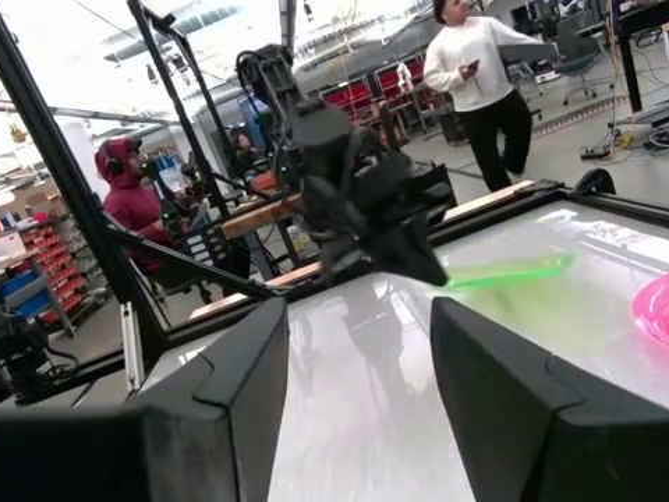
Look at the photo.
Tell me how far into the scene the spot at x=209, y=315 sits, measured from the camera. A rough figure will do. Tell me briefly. Estimated at 0.8 metres.
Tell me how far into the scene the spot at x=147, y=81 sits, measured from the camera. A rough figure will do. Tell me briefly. Estimated at 4.6 metres.
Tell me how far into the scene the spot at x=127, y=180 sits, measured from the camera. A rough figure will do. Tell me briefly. Estimated at 2.0 metres.
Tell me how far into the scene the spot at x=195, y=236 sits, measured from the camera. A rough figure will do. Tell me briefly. Estimated at 2.1 metres.
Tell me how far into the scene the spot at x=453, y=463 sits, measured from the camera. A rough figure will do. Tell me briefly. Estimated at 0.3 metres.
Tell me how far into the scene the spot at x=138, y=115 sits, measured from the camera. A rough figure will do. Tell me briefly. Estimated at 4.6 metres.
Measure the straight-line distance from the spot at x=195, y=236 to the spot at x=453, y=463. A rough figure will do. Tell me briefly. My estimate is 2.0 metres.
